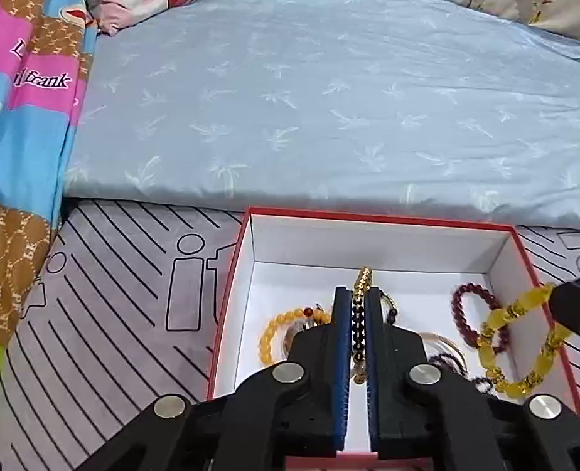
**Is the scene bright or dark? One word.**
Bright

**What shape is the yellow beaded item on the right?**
A round loop

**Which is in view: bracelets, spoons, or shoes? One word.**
Bracelets

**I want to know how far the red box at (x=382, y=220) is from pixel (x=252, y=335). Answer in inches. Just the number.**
5.4

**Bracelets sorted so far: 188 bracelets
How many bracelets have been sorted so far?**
So far, 188 bracelets have been sorted.

